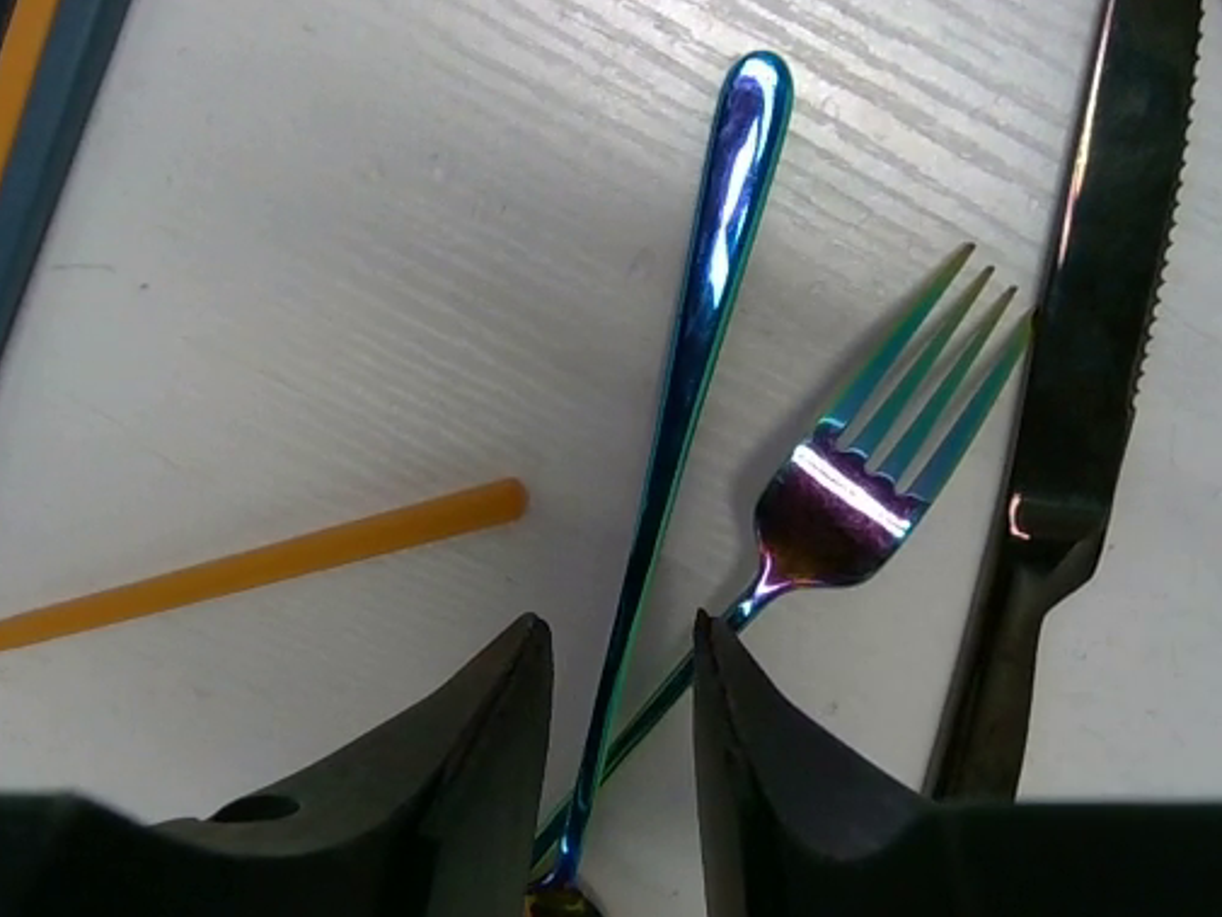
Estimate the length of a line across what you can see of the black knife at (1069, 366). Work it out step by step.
Actual span: about 1.8 cm
Edge pixels: (1032, 358), (1134, 381)
Span in pixels = sqrt((1134 - 1032)^2 + (381 - 358)^2) = 105 px
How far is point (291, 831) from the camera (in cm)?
6.6
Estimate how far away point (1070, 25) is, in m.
0.142
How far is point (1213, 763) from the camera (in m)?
0.186
